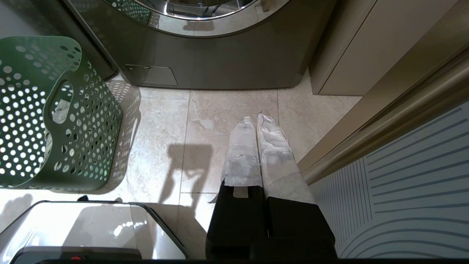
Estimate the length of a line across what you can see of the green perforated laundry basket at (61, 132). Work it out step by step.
Real size: about 41.7 cm
Edge pixels: (61, 36), (61, 189)
Apparent size = 189 - 36 = 153 px
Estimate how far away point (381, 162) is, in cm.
32.8
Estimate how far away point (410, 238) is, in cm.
26.6
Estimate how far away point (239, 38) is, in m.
0.666
